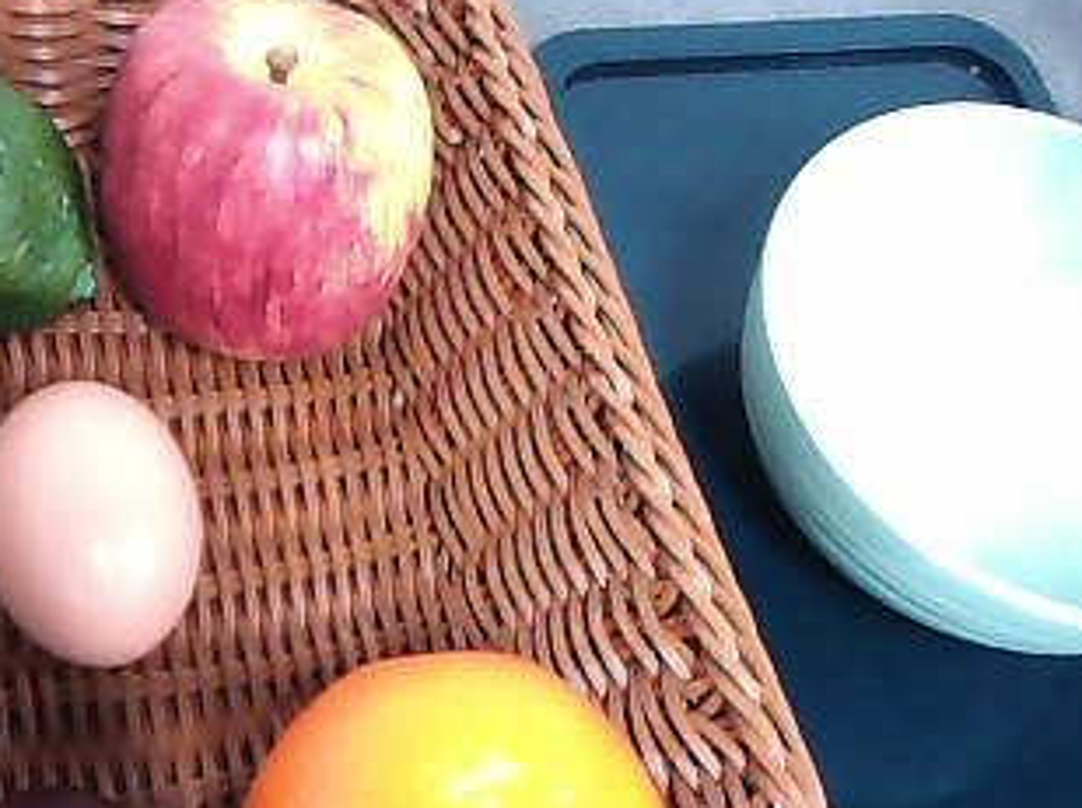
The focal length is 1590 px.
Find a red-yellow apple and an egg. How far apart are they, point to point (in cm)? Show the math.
Red-yellow apple: at (267, 145), depth ≈ 30.9 cm
Egg: at (89, 505), depth ≈ 30.1 cm
Gap in the image plane ≈ 7.8 cm
Depth gap = 30.9 - 30.1 = 0.8 cm
Straight-line distance = √(gap in the image plane² + depth gap²) = √(7.8² + 0.8²) = 7.8 cm
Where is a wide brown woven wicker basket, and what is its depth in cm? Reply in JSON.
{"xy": [460, 484], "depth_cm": 35.4}
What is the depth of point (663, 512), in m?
0.31
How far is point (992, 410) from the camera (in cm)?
40.9
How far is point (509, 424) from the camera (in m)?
0.34
